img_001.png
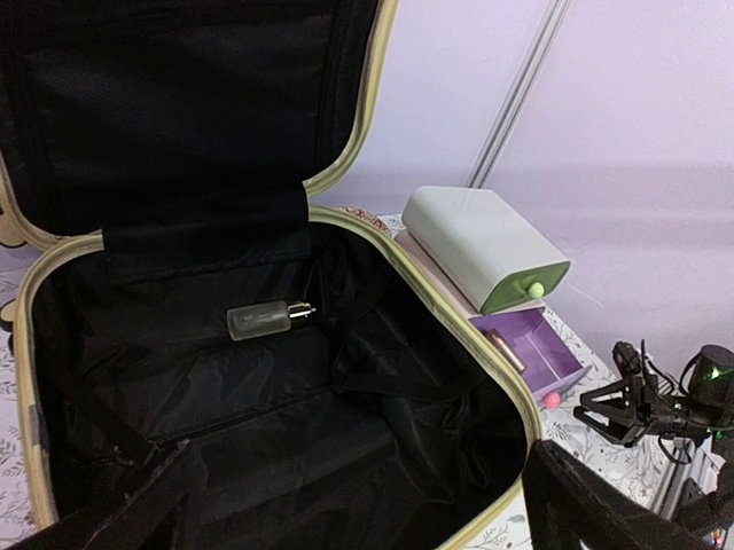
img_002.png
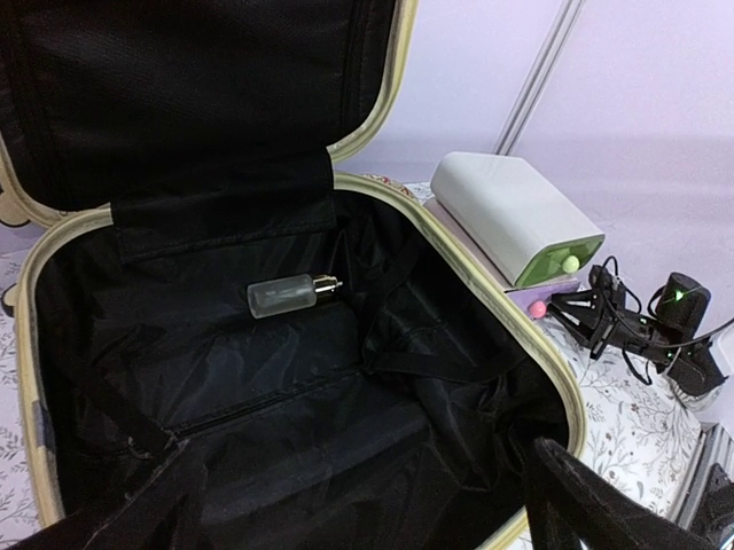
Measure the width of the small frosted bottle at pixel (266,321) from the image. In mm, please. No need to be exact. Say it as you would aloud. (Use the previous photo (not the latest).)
thirty-six millimetres
